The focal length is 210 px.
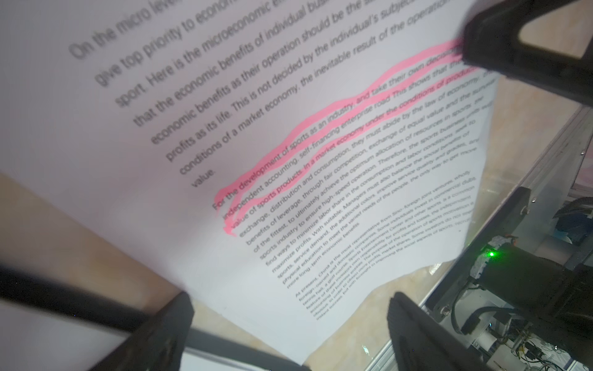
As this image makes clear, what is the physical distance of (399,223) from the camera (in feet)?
0.490

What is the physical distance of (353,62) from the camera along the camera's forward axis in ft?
0.276

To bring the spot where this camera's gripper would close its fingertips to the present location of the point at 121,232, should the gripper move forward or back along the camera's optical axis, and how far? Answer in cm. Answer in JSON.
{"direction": "back", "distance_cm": 2.6}

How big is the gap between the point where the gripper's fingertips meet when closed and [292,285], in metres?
0.027

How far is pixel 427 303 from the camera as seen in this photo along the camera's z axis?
9.98 inches

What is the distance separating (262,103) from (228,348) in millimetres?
119

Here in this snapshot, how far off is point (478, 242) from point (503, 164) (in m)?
0.099

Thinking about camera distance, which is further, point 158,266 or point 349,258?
point 349,258

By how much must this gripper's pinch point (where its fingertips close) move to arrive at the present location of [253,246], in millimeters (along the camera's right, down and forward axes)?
(-16, -25, 2)

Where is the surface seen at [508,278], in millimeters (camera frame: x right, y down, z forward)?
(248, 98, 234)

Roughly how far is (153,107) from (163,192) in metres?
0.025

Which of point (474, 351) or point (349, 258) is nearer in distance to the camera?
point (349, 258)

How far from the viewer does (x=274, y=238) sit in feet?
0.331

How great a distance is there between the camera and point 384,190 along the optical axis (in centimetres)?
12.7

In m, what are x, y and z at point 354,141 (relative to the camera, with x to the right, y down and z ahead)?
(0.031, -0.020, 0.101)

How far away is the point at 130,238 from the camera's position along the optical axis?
0.070 meters

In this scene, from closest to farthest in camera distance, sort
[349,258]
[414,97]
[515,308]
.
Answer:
[414,97]
[349,258]
[515,308]

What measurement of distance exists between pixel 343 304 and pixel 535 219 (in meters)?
0.354

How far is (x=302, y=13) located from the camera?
69 millimetres

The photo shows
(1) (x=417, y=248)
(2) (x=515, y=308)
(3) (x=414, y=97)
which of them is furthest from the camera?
(2) (x=515, y=308)

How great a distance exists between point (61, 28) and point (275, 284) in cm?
11.5

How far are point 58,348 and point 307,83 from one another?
0.124m

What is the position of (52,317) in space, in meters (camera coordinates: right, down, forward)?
(-0.077, 0.040, 0.067)

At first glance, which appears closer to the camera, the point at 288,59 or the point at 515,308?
the point at 288,59

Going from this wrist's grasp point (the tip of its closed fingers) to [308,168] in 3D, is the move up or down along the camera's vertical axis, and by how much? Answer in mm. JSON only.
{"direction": "up", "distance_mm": 58}

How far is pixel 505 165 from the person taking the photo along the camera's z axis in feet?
0.681

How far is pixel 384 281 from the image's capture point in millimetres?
173
